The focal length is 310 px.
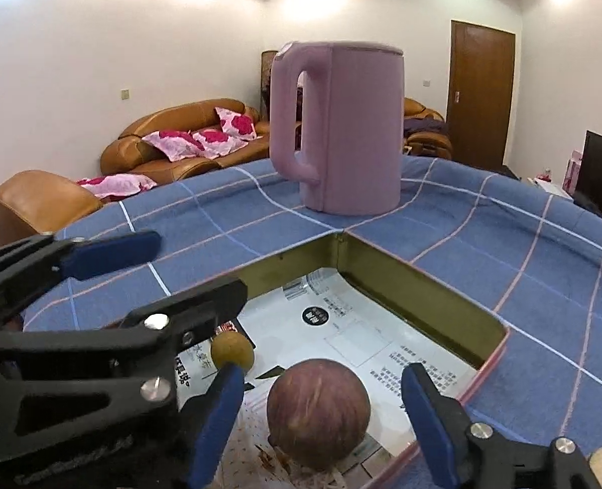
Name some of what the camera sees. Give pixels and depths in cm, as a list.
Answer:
- tall pink kettle (343,128): 33.1 cm
- shallow metal tray (418,294): 19.2 cm
- small round brown fruit (232,350): 16.6 cm
- larger purple round fruit (318,414): 10.4 cm

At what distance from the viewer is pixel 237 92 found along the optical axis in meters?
3.63

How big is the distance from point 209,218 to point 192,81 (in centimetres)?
326.0

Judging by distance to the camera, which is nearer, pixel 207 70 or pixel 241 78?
pixel 207 70

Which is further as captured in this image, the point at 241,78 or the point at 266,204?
the point at 241,78

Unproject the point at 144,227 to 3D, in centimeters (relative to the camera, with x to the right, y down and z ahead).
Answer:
(-18.7, -2.6, 33.7)

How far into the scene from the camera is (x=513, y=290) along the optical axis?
0.762 feet

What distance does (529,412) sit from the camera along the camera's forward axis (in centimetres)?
12.8

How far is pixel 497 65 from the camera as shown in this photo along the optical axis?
2.95m

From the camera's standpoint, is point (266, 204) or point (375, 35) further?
point (375, 35)

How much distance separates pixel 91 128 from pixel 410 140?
2.98 m

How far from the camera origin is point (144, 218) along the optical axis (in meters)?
0.35

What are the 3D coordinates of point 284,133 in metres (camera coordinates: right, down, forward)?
(-0.018, -0.118, 0.312)

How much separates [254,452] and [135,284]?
199 mm

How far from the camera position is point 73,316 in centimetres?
22.0

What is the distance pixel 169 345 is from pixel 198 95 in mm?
3571

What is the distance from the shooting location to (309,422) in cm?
10.2

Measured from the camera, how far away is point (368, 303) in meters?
0.23
